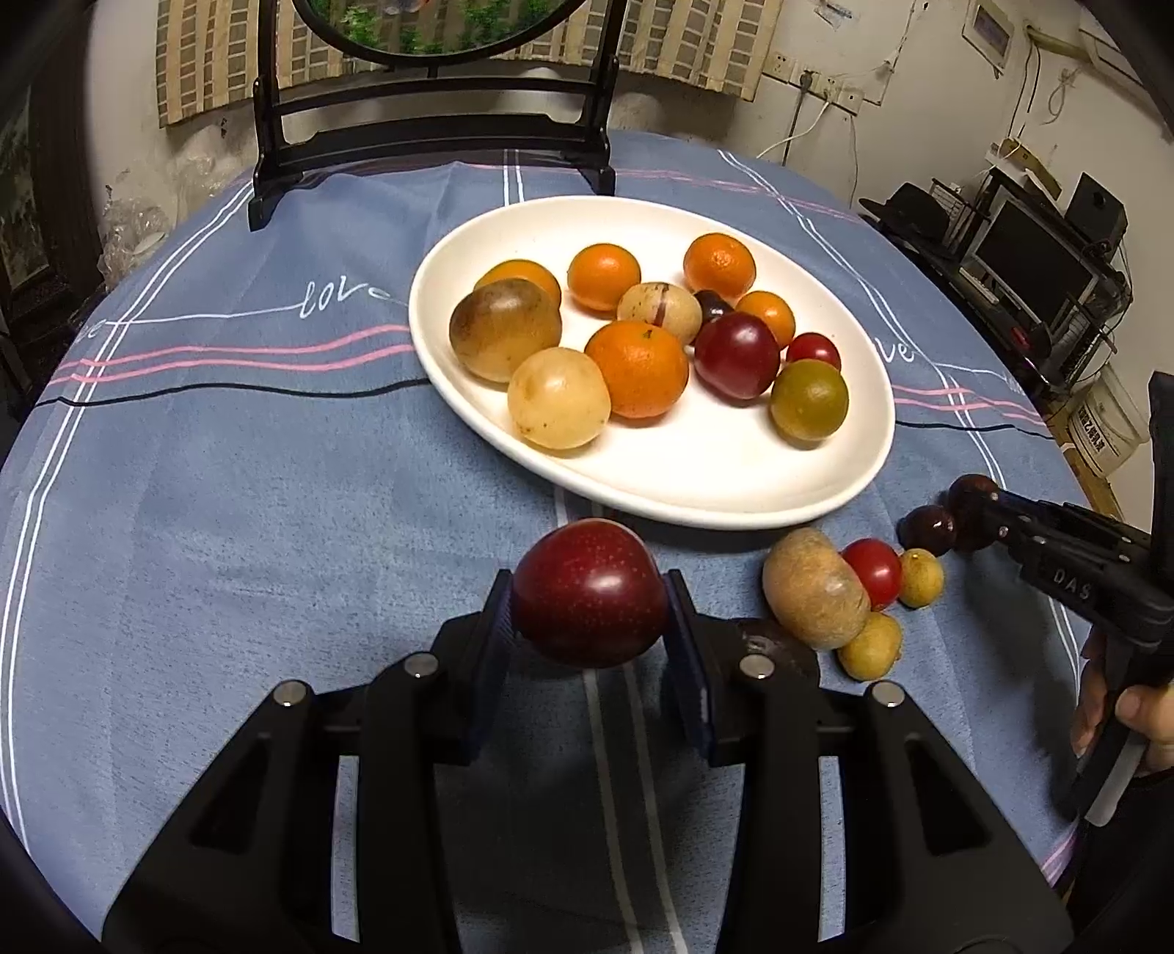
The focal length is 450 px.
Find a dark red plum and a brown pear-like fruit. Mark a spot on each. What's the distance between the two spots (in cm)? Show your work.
Dark red plum: pixel (591, 591), depth ≈ 9.5 cm
Brown pear-like fruit: pixel (815, 588), depth ≈ 12.6 cm
Difference in the image plane ≈ 7.2 cm
Depth difference = 12.6 − 9.5 = 3.1 cm
Total distance = √(difference in the image plane² + depth difference²) = √(7.2² + 3.1²) = 7.8 cm
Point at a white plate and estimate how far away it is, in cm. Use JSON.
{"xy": [734, 485], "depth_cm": 18.2}
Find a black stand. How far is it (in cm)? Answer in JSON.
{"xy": [434, 140], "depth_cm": 34.5}
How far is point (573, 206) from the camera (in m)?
0.268
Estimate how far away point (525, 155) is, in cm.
42.7
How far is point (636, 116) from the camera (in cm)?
84.4
